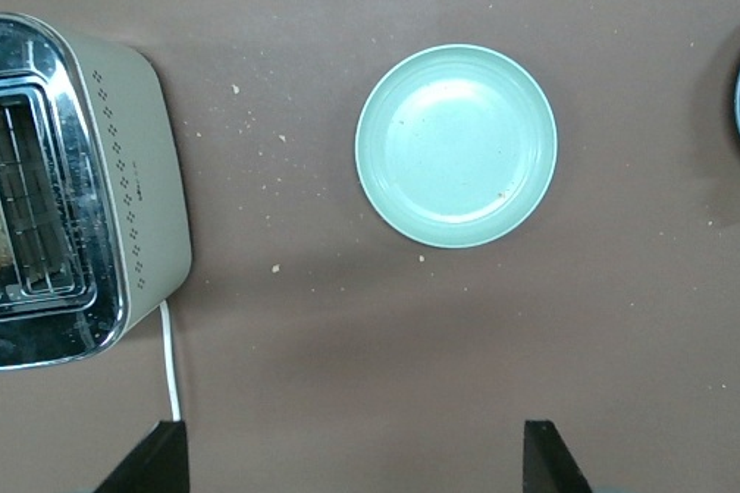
Question: Say the toaster is blown leftward. Does it drift toward the edge or the middle of the image?
Answer: the edge

Question: Which direction, left or right, would the toaster travel in this view if relocated to the gripper's other side?
Answer: right

